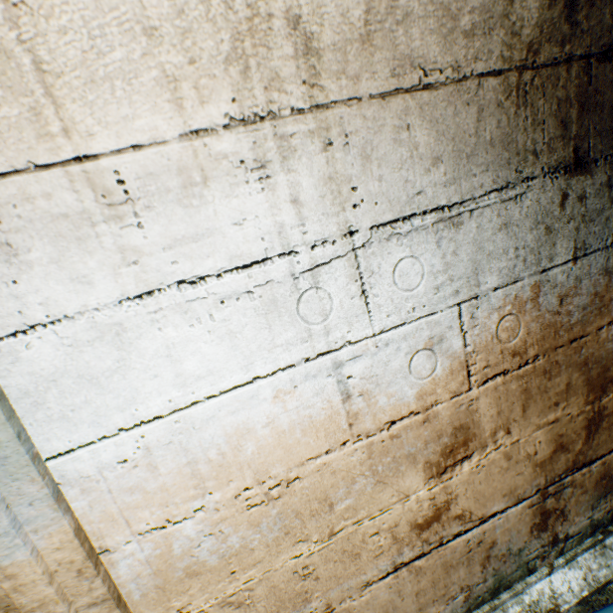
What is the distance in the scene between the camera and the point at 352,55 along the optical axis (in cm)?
81

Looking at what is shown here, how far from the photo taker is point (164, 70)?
0.70 meters

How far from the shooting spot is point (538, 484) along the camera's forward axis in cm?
141

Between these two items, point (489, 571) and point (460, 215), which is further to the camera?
point (489, 571)

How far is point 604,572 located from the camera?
155 cm

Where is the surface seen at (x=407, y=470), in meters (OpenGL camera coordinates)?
(0.37, -0.60, -1.18)

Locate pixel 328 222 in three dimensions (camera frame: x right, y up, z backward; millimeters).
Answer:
(63, 244, -915)

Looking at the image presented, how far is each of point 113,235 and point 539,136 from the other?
134cm

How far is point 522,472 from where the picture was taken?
1360 mm

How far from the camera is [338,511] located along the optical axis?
1126 millimetres

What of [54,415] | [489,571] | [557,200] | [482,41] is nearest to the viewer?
[54,415]

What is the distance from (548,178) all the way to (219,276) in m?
1.16

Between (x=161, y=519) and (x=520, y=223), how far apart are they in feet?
4.92

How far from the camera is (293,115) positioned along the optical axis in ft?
2.68

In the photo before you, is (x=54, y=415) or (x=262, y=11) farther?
(x=54, y=415)

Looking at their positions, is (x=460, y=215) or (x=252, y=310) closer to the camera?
(x=252, y=310)

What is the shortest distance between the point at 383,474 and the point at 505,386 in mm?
576

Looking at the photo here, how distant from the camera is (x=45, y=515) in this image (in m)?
0.82

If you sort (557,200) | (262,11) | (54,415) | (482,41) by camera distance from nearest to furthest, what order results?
1. (262,11)
2. (54,415)
3. (482,41)
4. (557,200)

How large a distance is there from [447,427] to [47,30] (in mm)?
1549

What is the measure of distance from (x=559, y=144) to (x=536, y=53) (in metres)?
0.30

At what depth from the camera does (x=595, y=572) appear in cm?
154

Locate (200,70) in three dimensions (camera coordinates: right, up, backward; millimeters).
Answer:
(-244, 542, -719)
